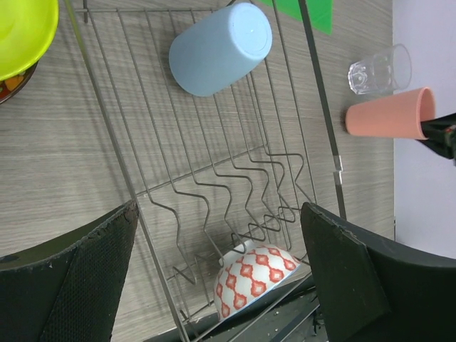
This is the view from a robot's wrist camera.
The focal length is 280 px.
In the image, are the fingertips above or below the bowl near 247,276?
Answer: above
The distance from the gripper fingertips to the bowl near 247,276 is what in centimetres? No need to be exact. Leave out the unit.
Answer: 17
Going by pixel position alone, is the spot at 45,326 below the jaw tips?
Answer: yes
